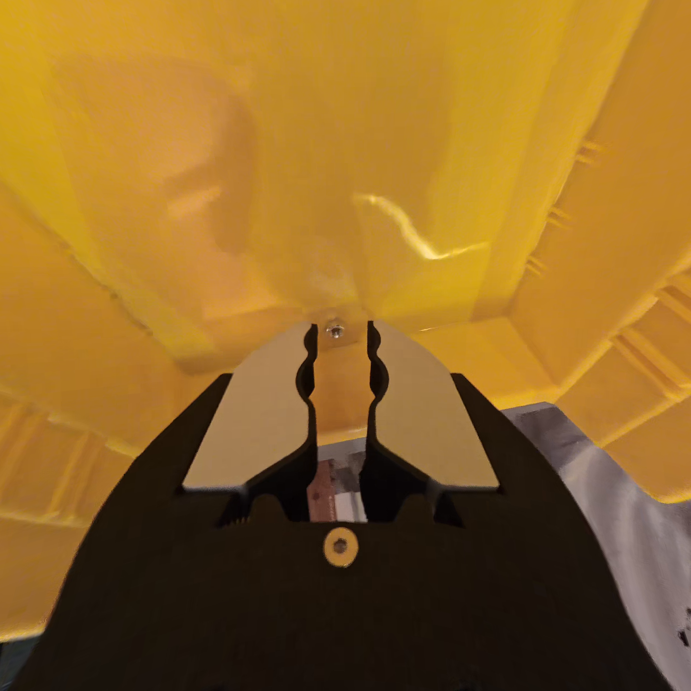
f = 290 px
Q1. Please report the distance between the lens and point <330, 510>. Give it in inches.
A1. 83.3 inches.

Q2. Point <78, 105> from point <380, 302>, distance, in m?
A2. 0.118 metres.

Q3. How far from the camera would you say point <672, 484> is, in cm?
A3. 10.2 centimetres.

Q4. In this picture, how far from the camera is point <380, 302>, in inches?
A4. 5.7 inches.

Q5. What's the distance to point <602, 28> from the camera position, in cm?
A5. 7.9 centimetres.

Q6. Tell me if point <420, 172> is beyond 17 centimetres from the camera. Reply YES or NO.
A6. NO.

